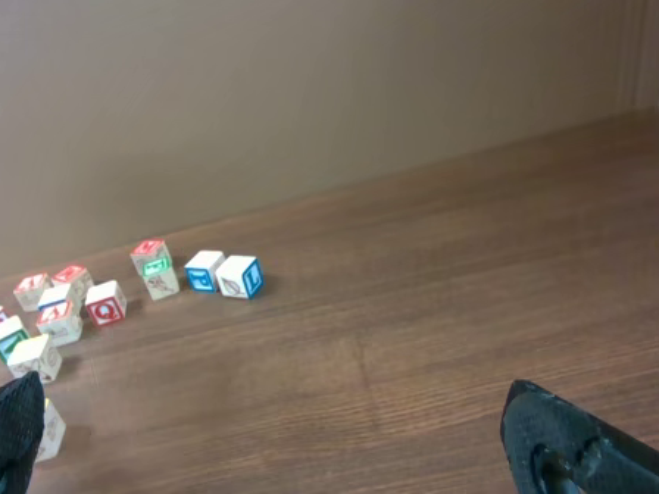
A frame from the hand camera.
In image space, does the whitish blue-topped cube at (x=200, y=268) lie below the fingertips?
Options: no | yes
no
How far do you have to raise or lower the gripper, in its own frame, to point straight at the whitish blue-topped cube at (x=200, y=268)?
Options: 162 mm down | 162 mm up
162 mm down
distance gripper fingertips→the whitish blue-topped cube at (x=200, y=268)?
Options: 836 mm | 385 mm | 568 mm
385 mm
